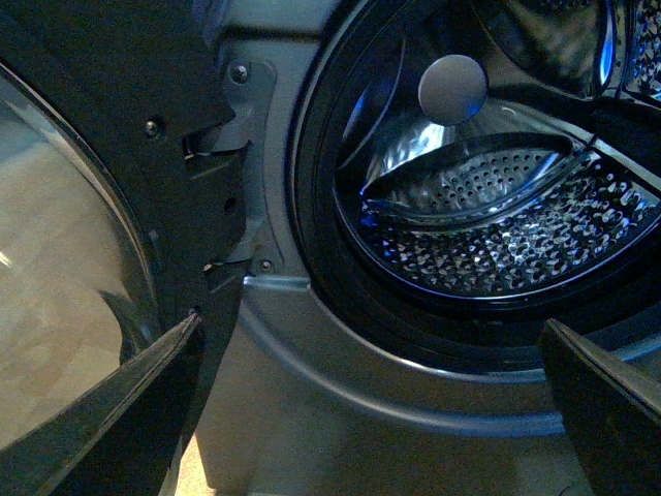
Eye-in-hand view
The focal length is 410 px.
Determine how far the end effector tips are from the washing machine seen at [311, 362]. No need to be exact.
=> Roughly 304 millimeters
